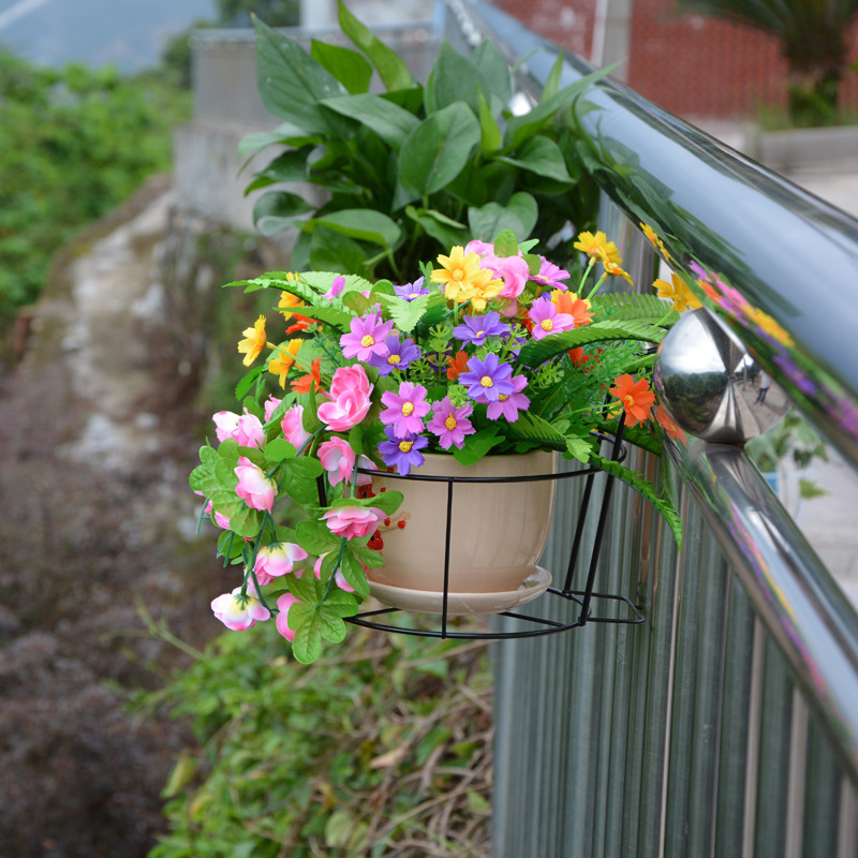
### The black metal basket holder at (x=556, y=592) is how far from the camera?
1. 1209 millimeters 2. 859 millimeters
1

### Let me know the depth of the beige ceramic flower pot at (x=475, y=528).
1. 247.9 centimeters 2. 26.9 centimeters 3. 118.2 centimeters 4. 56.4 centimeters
3

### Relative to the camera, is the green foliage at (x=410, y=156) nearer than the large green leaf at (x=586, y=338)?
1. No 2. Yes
1

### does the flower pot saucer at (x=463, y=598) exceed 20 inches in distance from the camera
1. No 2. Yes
2

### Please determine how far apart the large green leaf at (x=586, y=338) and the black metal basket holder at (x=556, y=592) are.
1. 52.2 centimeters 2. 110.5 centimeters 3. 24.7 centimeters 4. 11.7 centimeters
3

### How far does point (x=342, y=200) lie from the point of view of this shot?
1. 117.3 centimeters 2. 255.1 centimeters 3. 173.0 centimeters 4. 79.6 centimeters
3

